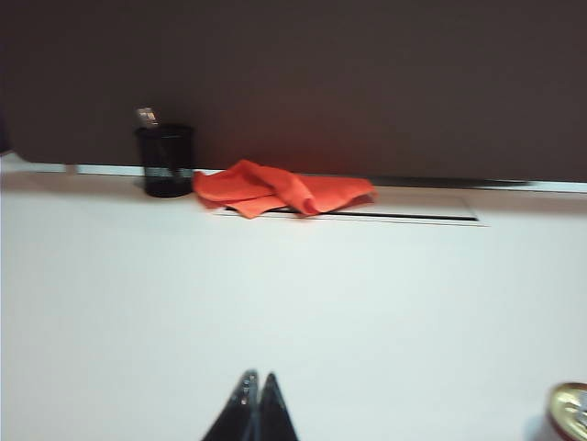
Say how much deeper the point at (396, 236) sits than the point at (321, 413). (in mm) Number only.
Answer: 267
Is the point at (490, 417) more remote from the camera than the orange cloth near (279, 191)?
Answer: No.
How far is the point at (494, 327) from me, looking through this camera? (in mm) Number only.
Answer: 394
